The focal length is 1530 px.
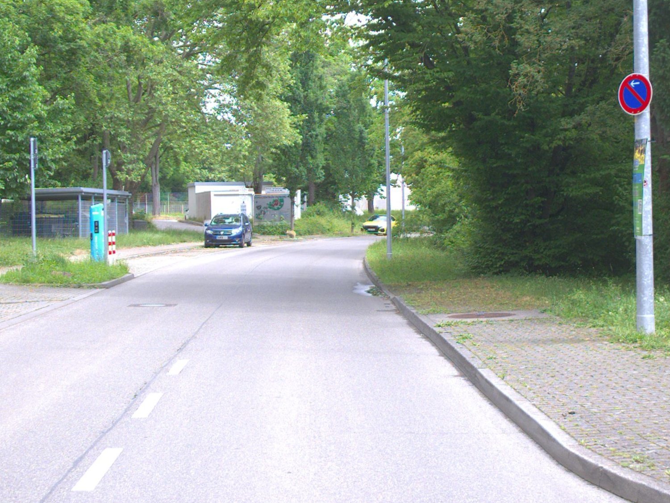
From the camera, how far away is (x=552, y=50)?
94.2ft

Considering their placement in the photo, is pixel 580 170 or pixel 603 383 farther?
pixel 580 170

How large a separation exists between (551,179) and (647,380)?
1776 centimetres

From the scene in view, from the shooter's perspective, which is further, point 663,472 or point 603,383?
point 603,383

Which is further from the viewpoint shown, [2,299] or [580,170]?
[580,170]

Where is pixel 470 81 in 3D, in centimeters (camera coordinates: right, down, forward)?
(267, -333, 3008)

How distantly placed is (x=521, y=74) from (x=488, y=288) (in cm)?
423

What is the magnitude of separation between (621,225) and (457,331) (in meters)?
12.4

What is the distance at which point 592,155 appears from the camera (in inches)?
1212

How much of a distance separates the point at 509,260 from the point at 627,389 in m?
19.6

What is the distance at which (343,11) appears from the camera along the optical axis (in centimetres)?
3081

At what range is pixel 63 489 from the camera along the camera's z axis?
8.66 metres

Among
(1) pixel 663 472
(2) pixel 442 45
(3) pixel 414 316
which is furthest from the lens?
(2) pixel 442 45

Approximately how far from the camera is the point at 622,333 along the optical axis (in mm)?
16767

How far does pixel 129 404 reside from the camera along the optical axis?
40.7ft

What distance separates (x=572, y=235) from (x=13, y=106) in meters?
15.0

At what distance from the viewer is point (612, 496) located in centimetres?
851

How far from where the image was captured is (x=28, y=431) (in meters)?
11.0

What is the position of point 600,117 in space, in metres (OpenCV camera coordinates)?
(4.33, -2.17, 24.95)

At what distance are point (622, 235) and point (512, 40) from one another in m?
4.33

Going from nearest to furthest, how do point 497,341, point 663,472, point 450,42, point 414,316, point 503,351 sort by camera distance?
1. point 663,472
2. point 503,351
3. point 497,341
4. point 414,316
5. point 450,42

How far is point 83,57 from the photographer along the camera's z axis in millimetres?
55196

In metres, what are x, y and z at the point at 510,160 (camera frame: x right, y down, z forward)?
(3.44, -1.77, 30.04)
